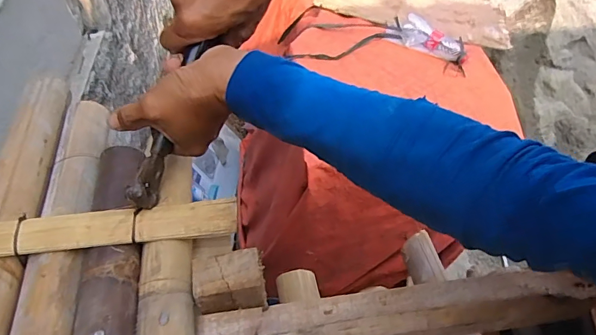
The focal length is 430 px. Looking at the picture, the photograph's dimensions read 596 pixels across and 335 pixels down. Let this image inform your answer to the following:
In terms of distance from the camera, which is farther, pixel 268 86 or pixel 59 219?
pixel 59 219

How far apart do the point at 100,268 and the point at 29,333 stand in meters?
0.07

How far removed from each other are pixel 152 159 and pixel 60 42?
1.57 meters

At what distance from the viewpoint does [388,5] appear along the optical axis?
59.69 inches

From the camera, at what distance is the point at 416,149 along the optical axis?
29.7 cm

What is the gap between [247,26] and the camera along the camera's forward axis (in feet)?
1.32

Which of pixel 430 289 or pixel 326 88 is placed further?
pixel 430 289

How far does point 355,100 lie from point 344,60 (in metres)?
1.00

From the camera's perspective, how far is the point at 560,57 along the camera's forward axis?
243.3 cm

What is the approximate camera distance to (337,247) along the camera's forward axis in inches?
53.55

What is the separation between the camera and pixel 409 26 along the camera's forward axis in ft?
4.54

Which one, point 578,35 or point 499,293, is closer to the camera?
point 499,293

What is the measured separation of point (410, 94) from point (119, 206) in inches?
41.08

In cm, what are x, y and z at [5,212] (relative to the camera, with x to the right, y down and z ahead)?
(-26.8, 4.2, 38.9)

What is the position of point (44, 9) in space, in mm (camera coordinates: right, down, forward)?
(-964, -601, 1618)

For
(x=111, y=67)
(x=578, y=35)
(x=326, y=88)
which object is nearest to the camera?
(x=326, y=88)

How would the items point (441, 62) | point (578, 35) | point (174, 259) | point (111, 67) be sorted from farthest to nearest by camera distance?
point (578, 35) → point (111, 67) → point (441, 62) → point (174, 259)

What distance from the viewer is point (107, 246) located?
37.0 centimetres

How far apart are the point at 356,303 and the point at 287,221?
2.669ft

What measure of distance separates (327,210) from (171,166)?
2.537ft

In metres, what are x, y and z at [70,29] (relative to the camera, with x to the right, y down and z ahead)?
(-0.920, -0.560, 1.721)

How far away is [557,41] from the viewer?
240.6 cm

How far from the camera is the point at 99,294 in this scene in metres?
0.34
